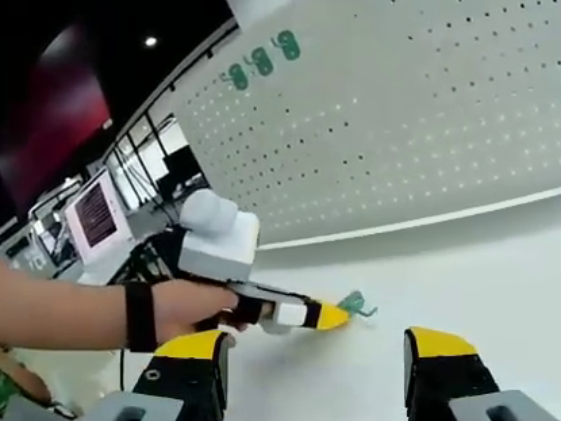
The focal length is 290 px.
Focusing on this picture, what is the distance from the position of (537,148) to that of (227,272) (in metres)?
0.389

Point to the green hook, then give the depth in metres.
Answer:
(356,302), 0.305 metres

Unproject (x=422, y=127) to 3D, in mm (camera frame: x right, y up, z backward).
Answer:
(179, 105, -321)

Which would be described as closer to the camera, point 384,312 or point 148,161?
point 384,312

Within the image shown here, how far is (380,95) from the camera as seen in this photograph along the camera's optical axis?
327 millimetres

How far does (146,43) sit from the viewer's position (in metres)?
3.210

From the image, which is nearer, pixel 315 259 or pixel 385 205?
pixel 385 205

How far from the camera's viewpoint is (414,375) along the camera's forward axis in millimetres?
73

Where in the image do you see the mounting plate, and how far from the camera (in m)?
[446,81], 0.275 m

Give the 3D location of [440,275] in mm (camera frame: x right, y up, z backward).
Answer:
(179, -76, -283)

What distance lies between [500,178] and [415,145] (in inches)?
5.07

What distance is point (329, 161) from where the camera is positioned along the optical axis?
1.367 feet

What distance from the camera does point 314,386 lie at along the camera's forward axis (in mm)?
240

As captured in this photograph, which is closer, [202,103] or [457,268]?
[457,268]

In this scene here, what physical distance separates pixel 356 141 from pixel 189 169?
2.758 metres

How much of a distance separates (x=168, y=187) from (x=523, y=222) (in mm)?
2997

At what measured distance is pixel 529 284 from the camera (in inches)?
7.54

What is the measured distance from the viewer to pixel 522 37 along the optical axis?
0.628 ft

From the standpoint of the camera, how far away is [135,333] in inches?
8.02
